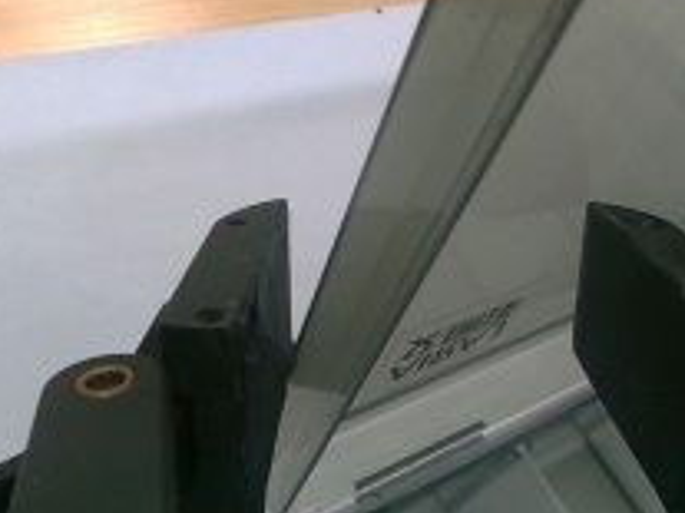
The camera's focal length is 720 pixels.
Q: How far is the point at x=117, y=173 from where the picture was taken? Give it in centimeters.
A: That's 21 centimeters.
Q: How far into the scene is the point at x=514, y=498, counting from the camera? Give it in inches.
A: I'd say 6 inches.
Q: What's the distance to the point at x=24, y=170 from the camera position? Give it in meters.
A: The point at x=24, y=170 sits about 0.21 meters away.
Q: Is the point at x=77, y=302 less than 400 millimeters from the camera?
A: Yes.
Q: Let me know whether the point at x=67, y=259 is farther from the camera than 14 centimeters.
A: Yes.
